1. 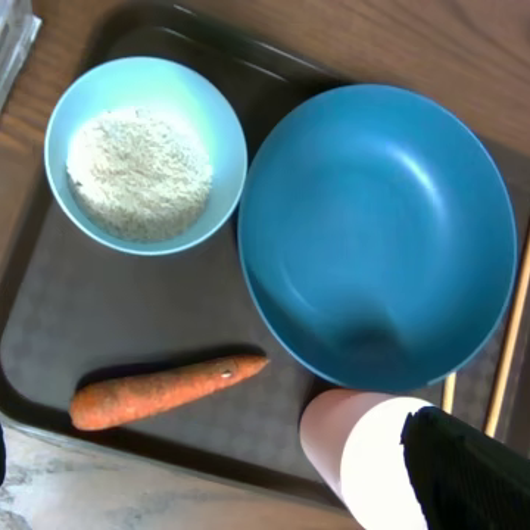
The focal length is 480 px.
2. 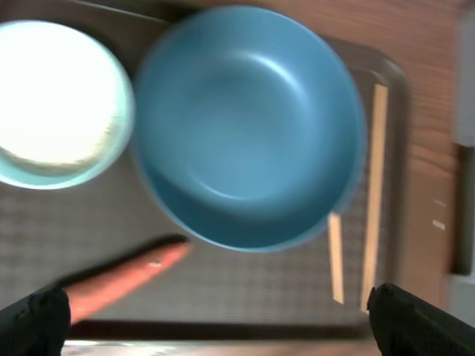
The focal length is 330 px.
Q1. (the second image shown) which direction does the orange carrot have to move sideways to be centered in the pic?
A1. Right

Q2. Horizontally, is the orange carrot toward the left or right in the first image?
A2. Left

